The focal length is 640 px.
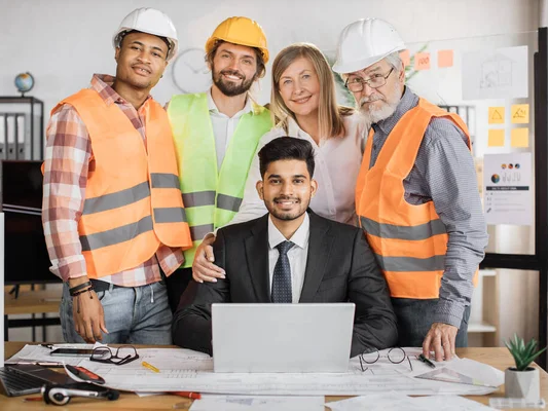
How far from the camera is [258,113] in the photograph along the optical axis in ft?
9.47

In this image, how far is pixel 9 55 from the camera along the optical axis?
4727mm

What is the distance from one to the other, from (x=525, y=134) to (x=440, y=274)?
1.49 m

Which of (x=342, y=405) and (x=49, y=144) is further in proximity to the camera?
(x=49, y=144)

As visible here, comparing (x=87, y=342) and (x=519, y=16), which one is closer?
(x=87, y=342)

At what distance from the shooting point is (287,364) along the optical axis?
5.27 ft

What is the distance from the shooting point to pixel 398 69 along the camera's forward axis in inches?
93.5

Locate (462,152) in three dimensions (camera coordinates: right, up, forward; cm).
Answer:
(63, 18, 213)

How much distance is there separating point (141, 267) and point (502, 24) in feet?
11.1

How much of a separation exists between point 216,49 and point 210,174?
561 millimetres

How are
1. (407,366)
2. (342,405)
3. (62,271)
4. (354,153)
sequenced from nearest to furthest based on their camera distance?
(342,405) < (407,366) < (62,271) < (354,153)

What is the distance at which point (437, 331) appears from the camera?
1867 mm

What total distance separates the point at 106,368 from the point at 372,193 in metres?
1.13

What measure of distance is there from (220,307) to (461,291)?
2.79 ft

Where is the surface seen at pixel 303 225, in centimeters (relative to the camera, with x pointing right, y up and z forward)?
(11, -7, 233)

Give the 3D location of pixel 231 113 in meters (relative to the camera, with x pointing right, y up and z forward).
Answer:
(-0.19, 0.42, 2.87)

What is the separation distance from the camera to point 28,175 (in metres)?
3.37

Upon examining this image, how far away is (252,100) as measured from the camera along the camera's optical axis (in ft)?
9.55

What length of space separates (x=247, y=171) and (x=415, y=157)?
85cm

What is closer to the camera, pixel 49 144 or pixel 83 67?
pixel 49 144

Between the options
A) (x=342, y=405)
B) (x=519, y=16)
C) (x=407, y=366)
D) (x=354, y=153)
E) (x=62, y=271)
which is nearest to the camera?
(x=342, y=405)

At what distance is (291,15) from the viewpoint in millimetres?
4690

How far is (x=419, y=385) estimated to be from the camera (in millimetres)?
1548
